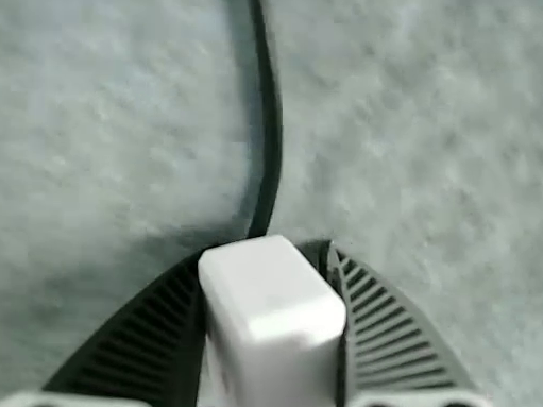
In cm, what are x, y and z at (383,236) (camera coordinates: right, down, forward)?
(2.9, 0.8, 12.3)

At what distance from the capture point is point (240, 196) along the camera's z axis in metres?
0.108

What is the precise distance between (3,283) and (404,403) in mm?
87

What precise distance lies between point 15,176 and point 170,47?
0.040 m

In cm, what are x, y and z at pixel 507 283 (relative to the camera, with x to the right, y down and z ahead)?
(7.0, 2.4, 14.4)

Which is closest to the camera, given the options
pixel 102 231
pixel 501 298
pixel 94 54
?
pixel 94 54

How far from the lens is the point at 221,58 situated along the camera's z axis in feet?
0.295

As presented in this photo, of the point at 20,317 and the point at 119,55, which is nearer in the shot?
the point at 119,55

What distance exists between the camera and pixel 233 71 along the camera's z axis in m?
0.092

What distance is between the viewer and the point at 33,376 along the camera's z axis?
12.5 cm

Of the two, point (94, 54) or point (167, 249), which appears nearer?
point (94, 54)

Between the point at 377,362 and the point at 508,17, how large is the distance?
0.074 m

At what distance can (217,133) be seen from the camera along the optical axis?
0.322 feet

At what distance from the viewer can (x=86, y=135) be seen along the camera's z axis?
0.093 metres

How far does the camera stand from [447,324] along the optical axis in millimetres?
149

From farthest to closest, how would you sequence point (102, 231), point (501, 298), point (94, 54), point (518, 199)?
point (501, 298)
point (518, 199)
point (102, 231)
point (94, 54)

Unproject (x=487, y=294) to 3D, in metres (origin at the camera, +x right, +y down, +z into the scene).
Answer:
(0.064, 0.027, 0.145)

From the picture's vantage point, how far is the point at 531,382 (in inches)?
6.95

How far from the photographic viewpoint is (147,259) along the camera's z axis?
0.112 metres

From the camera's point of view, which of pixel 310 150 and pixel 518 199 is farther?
pixel 518 199

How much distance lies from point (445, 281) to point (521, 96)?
5.5 centimetres

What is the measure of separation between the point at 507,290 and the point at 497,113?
6.1 cm

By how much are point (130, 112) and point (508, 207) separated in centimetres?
9.8
